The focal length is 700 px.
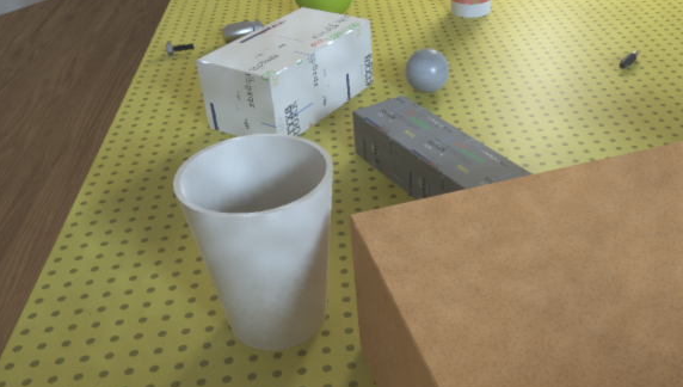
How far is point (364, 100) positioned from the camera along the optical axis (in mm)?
632

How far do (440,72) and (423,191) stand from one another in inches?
6.74

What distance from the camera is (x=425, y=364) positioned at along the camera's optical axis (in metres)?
0.250

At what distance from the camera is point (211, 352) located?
0.388 metres

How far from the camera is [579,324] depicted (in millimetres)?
259

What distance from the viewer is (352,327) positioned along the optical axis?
0.394m

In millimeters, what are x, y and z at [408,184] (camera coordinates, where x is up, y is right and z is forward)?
(6, 48, 495)

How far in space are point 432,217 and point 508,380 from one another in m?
0.101

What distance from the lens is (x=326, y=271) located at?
380mm

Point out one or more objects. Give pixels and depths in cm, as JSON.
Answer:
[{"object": "plug", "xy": [239, 30], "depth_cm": 75.3}, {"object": "box", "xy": [287, 73], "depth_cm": 55.1}, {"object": "cup", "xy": [266, 246], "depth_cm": 33.5}, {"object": "ball", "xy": [426, 71], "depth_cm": 61.0}]

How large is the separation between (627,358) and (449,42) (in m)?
0.539

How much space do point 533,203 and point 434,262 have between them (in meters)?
0.065

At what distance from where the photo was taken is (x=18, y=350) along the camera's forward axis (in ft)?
1.320

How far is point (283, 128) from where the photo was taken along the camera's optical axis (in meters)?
0.566

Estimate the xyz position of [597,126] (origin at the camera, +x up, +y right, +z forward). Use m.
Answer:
(0.056, 0.212, 0.565)
